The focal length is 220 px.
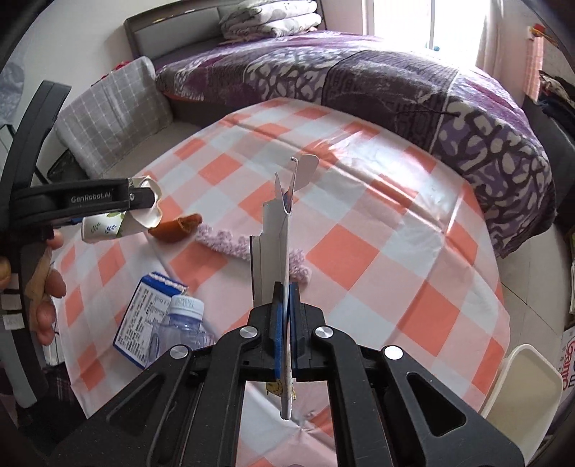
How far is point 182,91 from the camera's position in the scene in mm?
796

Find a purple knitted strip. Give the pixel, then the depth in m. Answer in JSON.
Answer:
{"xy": [230, 241], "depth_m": 0.237}

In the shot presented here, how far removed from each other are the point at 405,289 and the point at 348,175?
15.6 centimetres

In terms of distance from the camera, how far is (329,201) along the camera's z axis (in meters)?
0.26

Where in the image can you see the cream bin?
[525,399]

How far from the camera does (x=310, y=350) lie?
0.07 metres

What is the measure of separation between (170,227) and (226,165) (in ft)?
0.44

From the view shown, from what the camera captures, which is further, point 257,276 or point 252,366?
point 257,276

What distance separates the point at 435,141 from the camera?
1.031 feet

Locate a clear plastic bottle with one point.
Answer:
[180,331]

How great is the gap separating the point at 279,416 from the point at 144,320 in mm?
157

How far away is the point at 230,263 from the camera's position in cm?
22.8

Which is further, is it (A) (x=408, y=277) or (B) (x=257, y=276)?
(A) (x=408, y=277)

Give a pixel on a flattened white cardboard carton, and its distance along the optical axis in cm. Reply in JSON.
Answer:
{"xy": [279, 244], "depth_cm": 13.0}

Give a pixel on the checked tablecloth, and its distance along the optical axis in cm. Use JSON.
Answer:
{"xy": [377, 252], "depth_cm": 21.4}

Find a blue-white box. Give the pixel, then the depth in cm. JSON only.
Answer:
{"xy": [144, 316], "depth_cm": 18.0}

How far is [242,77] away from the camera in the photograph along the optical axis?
0.54 metres

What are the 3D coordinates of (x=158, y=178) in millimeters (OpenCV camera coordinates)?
(-227, -99, 333)

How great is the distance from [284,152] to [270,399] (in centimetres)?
30.7

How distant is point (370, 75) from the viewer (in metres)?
0.34

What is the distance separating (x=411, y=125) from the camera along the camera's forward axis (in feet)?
1.09

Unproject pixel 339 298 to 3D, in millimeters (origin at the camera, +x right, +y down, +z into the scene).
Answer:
(47, 58, 194)

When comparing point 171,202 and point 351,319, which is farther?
point 171,202
